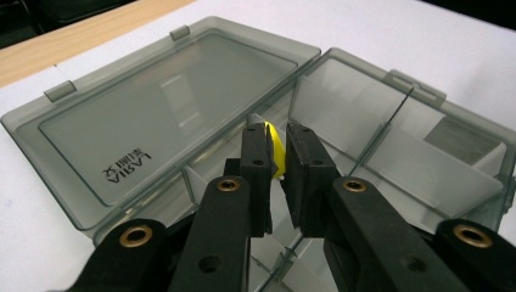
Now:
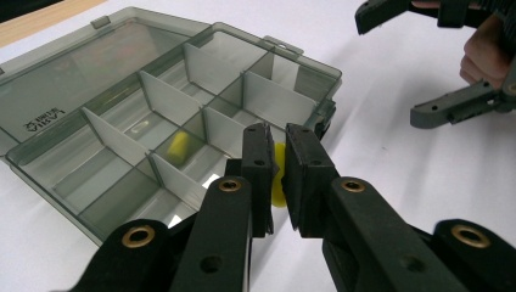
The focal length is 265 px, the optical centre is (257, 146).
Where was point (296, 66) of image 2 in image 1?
[439, 116]
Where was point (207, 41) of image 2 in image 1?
[318, 72]
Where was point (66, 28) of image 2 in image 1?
[141, 37]
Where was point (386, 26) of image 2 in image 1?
[515, 57]
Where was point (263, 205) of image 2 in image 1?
on the gripper
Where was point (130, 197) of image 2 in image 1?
out of view
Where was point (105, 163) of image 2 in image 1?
hidden
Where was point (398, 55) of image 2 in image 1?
out of view
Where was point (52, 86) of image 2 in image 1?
[129, 112]
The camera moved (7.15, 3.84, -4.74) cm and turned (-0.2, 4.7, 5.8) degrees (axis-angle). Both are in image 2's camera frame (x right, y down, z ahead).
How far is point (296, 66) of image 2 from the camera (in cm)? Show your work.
Same point in image 1: (439, 116)
Lens distortion: small
With the camera's turn undone = (439, 116) rotated by (0.2, -4.7, -5.8) degrees = (405, 100)
Disparity in x = 405 - 296 = 109 px
Pixels from centre = 405 - 257 = 148 px
Depth = (focal length × move right - pixels from centre × move ahead) / disparity = (265 × 7.15 - 148 × (-4.74)) / 109 = (1894.75 - (-701.52)) / 109 = 2596.27 / 109 = 23.8 cm
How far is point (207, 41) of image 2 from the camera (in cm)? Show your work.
Same point in image 1: (318, 72)
Lens distortion: small
With the camera's turn undone = (318, 72) rotated by (0.2, -4.7, -5.8) degrees = (288, 67)
Disparity in x = 288 - 207 = 81 px
Pixels from centre = 288 - 257 = 31 px
Depth = (focal length × move right - pixels from centre × move ahead) / disparity = (265 × 7.15 - 31 × (-4.74)) / 81 = (1894.75 - (-146.94)) / 81 = 2041.69 / 81 = 25.2 cm
